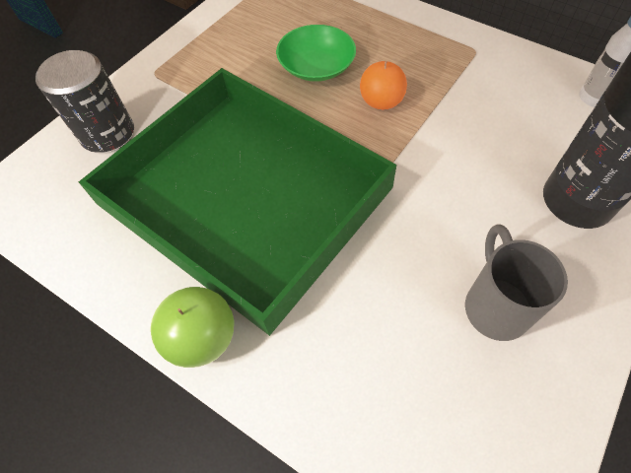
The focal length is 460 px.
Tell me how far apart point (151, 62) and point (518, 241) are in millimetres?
595

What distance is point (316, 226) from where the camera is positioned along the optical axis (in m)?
0.55

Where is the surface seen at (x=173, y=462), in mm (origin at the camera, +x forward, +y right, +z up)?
(1062, -324, -516)

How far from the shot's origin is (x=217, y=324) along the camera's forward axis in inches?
17.19

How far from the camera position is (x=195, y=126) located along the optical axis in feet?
2.09

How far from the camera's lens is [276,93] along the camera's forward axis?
2.191 ft

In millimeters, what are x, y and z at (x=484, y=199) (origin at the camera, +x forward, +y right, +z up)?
(564, 212, 46)

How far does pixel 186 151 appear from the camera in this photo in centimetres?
61.6

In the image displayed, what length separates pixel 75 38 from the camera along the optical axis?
1832mm

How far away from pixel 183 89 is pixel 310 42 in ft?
0.67

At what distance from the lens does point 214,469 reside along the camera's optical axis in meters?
1.05

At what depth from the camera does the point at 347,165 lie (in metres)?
0.59

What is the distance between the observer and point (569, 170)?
0.50 metres

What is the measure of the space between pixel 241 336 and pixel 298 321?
62mm

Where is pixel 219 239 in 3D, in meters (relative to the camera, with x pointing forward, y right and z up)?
(0.546, -0.113, -0.004)

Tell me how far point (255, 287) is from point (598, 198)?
15.35 inches

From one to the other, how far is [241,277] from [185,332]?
0.11 metres
